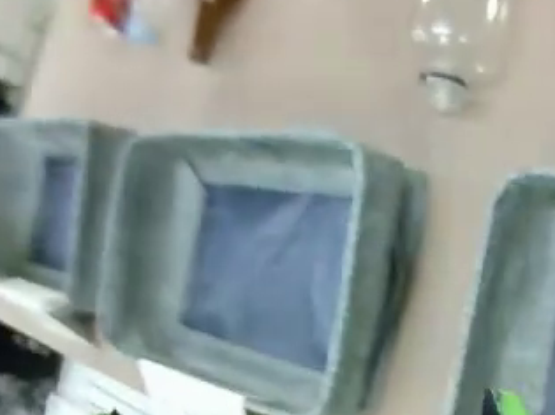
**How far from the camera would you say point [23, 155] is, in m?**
0.865 m

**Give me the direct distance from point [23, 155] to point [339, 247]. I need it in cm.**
52.0 cm

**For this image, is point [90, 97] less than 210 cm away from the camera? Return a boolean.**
true

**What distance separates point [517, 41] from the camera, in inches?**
20.2 in

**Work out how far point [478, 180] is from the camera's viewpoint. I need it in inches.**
20.0 in

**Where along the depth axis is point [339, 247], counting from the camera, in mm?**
570 mm

